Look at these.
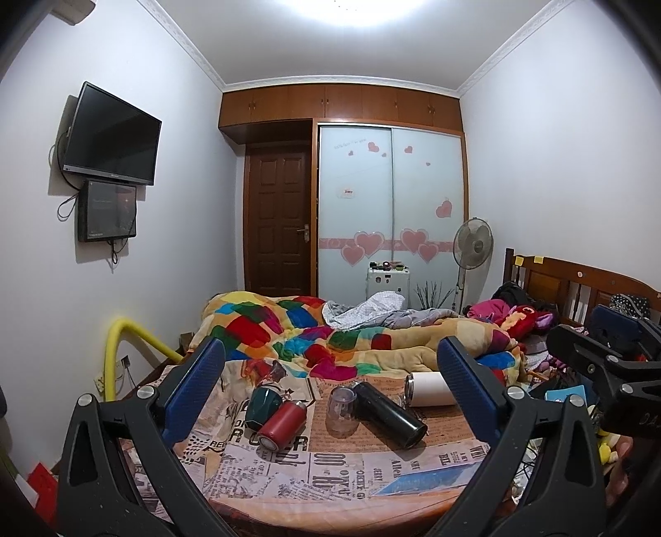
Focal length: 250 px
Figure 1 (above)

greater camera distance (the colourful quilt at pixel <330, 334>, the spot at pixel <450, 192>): the spot at pixel <450, 192>
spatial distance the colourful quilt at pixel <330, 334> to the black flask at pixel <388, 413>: 65.4 centimeters
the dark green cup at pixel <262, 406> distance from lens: 45.3 centimeters
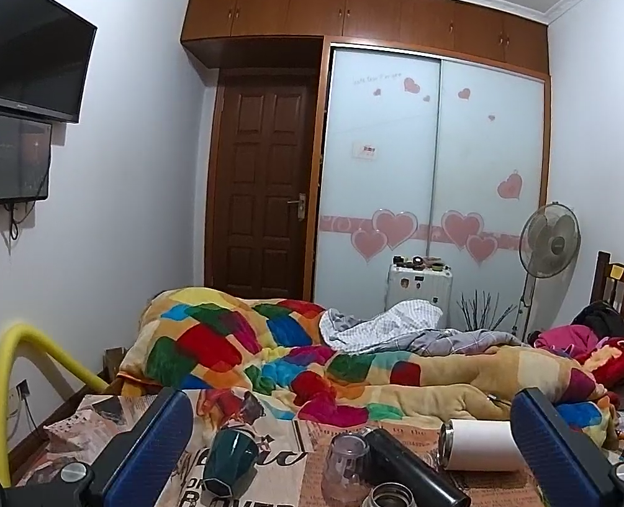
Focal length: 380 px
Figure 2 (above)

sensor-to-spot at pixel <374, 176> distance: 234.9 centimeters
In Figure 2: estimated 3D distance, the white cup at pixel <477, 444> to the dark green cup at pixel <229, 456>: 36.3 centimeters
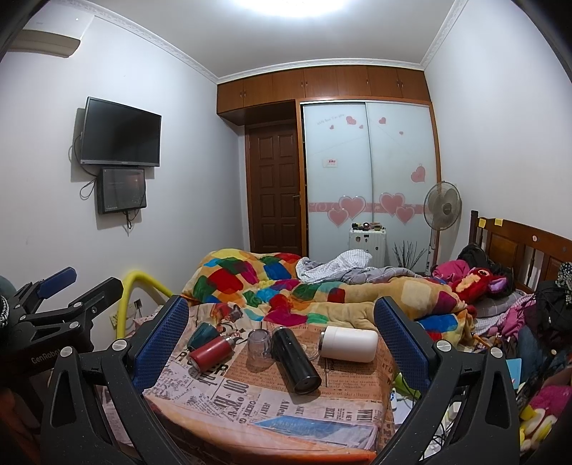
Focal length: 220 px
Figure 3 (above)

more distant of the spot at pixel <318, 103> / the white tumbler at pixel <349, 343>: the spot at pixel <318, 103>
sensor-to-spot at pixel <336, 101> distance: 204.3 centimeters
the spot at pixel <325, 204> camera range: 232.1 centimeters
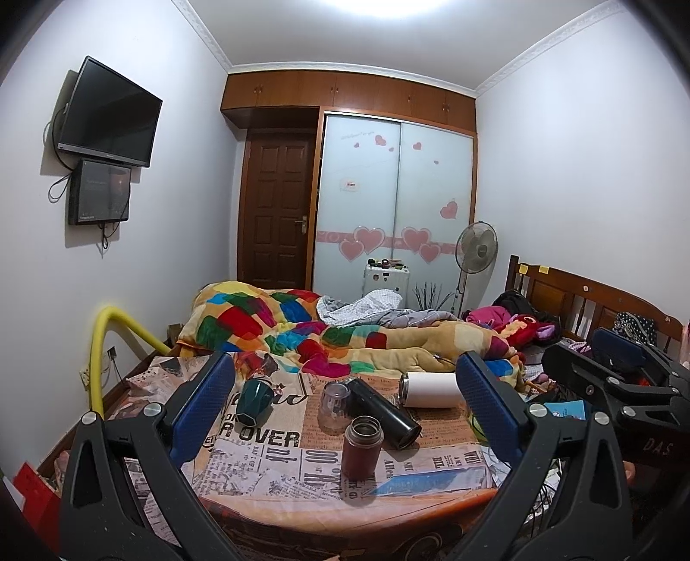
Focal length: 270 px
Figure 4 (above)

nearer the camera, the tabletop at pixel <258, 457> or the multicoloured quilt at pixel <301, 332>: the tabletop
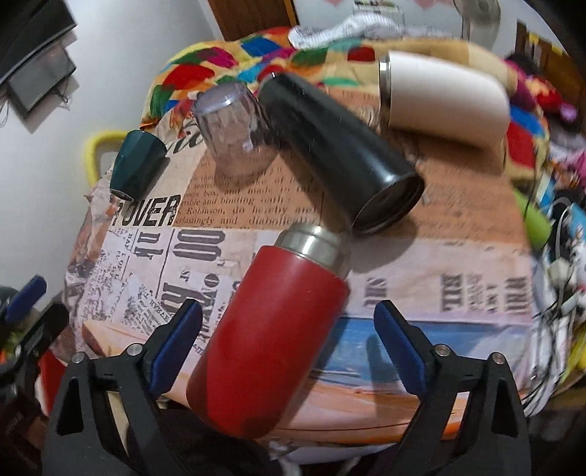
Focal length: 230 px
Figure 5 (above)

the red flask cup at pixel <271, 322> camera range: 10.3 centimeters
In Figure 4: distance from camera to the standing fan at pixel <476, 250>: 189.1 centimeters
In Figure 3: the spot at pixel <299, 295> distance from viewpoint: 102.0 centimeters
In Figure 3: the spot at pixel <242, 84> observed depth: 224.7 centimeters
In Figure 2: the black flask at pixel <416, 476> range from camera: 43.2 centimeters
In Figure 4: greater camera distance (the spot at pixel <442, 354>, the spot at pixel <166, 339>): the spot at pixel <166, 339>
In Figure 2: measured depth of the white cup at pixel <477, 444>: 47.5 centimeters
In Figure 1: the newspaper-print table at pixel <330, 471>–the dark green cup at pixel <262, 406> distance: 19.2 centimeters
